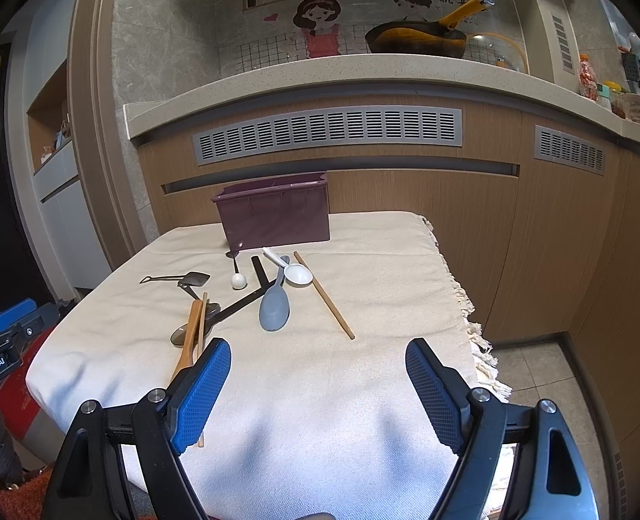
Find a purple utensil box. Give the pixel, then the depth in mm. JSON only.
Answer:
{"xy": [275, 218], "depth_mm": 424}

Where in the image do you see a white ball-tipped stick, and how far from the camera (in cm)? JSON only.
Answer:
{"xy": [238, 280], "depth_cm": 34.1}

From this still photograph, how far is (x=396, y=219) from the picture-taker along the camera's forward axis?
50.2cm

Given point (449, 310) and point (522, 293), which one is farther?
point (522, 293)

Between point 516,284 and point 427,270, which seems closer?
point 427,270

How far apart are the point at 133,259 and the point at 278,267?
345 mm

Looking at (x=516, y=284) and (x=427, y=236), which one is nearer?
(x=427, y=236)

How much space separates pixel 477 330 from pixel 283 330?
201 millimetres

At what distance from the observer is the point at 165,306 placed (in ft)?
1.05

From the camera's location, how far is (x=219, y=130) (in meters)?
0.51

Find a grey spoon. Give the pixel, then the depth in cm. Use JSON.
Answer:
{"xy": [275, 307], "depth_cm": 28.1}

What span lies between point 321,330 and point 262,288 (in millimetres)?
112

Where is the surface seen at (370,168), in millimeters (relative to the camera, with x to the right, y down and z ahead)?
(105, -189, 515)

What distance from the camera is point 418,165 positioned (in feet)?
1.63

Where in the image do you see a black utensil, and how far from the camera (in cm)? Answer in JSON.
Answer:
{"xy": [244, 304], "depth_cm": 31.0}

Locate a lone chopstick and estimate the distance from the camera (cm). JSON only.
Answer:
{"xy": [324, 296], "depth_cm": 30.7}

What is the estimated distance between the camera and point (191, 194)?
60.0 cm

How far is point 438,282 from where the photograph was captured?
0.31 m

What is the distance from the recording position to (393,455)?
0.459 feet

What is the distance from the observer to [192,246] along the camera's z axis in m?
0.50

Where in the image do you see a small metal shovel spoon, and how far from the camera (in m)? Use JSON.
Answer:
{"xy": [177, 279], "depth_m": 0.386}

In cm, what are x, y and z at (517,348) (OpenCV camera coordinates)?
(73.2, 32.0, 73.3)

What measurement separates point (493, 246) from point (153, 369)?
0.69 meters
